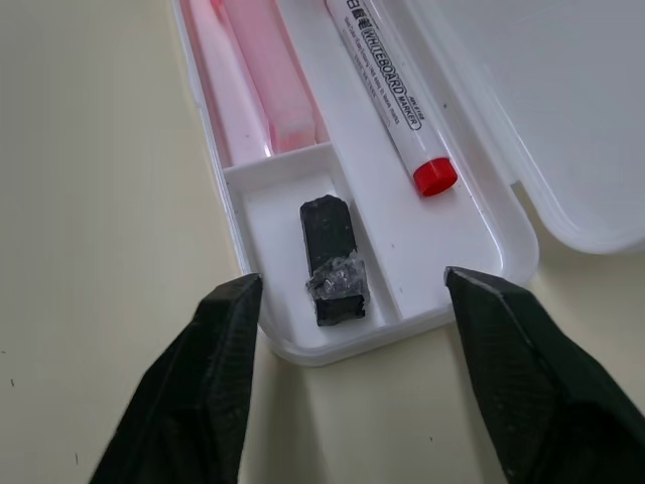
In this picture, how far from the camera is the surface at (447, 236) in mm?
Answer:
139 mm
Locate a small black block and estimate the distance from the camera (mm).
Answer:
(333, 261), 119 mm
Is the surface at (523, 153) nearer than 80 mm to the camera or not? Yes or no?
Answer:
no
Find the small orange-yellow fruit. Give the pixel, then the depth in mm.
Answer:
not in view
